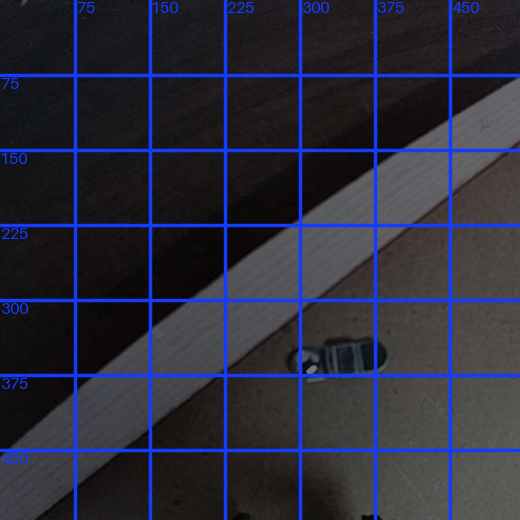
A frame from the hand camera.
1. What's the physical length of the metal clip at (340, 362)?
Around 2.5 centimeters
